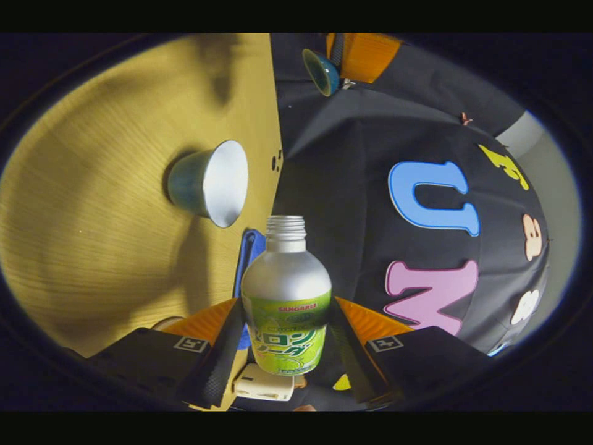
Estimate the distance from the camera to point (328, 262). A rough figure will do.
=> Approximately 457 mm.
If you measured straight from point (328, 262) to point (396, 244) with a ruler, what would you get? A rough figure will do.
=> Roughly 192 mm in a straight line.
Relative to the camera, is point (396, 244) farther off than point (323, 314)?
=> yes
what is distance of point (185, 241) to the camera
A rough figure will do.
=> The depth is 157 mm.
Point (160, 259) or point (148, 298), farther from camera?
=> I'd go with point (160, 259).
depth from camera for point (150, 314)
A rough figure will do.
=> It's about 93 mm away.
